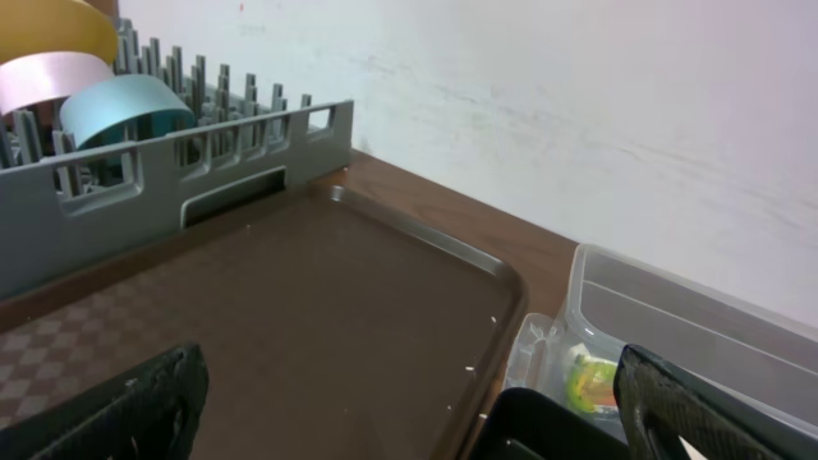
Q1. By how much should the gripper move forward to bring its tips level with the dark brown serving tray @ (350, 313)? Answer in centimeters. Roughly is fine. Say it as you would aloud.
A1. Twenty-two centimetres.

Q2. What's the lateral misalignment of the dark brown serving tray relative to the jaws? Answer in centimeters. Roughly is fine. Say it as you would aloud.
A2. Five centimetres to the left.

